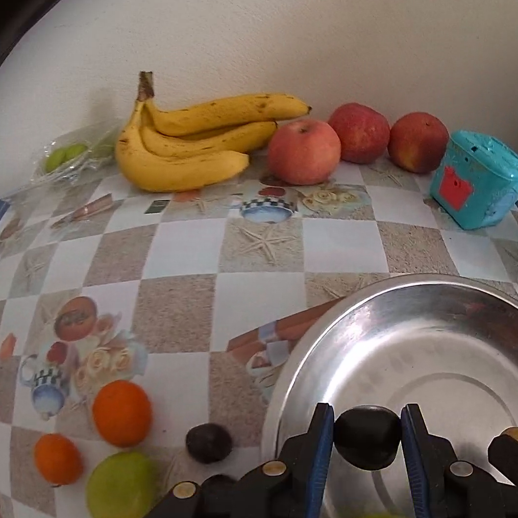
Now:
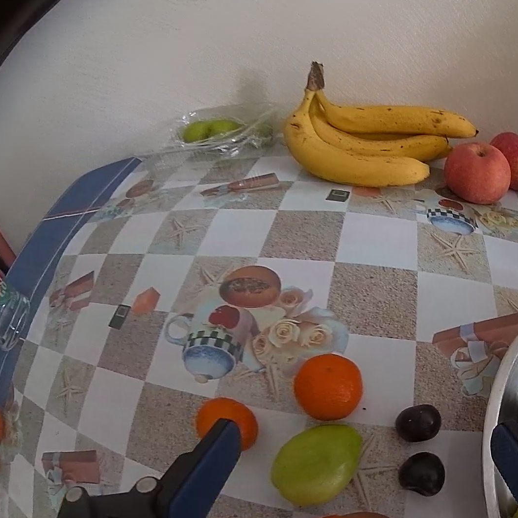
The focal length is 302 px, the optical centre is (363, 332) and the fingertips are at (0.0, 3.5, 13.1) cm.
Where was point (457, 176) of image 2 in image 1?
[275, 159]
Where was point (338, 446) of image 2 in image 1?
[126, 472]
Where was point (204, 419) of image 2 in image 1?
[36, 454]
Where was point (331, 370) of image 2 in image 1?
[112, 398]
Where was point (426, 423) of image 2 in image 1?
[205, 442]
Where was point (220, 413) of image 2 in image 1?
[44, 449]
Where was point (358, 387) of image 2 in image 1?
[143, 410]
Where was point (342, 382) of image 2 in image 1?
[122, 408]
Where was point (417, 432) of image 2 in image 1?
[201, 453]
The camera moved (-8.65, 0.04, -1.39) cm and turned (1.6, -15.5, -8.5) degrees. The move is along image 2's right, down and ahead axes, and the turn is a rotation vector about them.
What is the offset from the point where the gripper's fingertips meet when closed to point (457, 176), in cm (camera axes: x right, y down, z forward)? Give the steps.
Match in image 1: (275, 159)
Lens distortion: too large to triangulate
Depth by eye ≈ 26.8 cm
Right of the camera ≈ 9.6 cm
Down from the camera ≈ -16.0 cm
From the fingertips = (right, down, depth) - fingertips = (9.6, -16.0, 26.8) - (0.0, 3.5, 13.1) = (9.6, -19.5, 13.7) cm
Between the fingers? no
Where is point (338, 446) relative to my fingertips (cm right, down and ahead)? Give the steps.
Match in image 1: (126, 472)
Lens distortion: too large to triangulate
Depth by eye ≈ 14.6 cm
Right of the camera ≈ -1.3 cm
Down from the camera ≈ 5.8 cm
From the fingertips = (right, down, depth) - fingertips = (-1.3, 5.8, 14.6) - (0.0, 3.5, 13.1) = (-1.3, 2.3, 1.5) cm
Between the fingers? no
